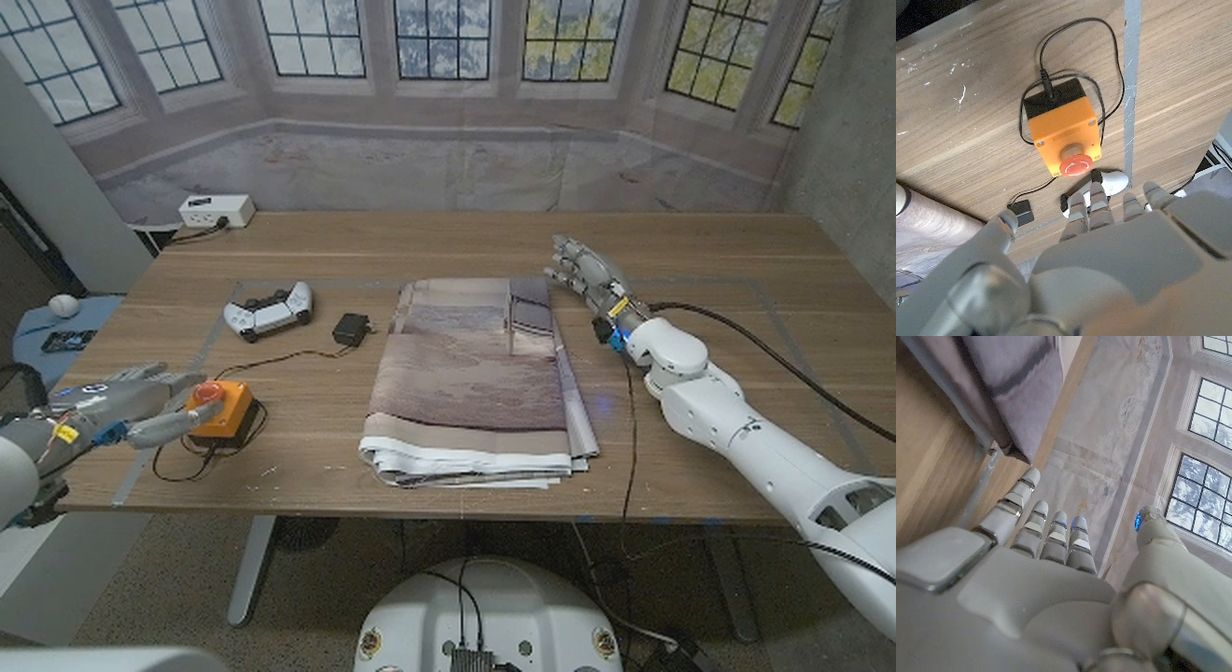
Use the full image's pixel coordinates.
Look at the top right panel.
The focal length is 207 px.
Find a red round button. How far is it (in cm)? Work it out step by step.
Location: (1076, 167)
Opposite edges: (1060, 170), (1091, 160)
Size in pixels = √((1091 − 1060)² + (170 − 160)²) = 33 px
Actual size ≈ 3.5 cm
Depth = focal length × actual size / size in pixels = 207 × 3.5 / 33 = 22.0 cm
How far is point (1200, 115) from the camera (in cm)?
39.7
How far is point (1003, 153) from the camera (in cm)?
30.6
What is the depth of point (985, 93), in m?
0.223
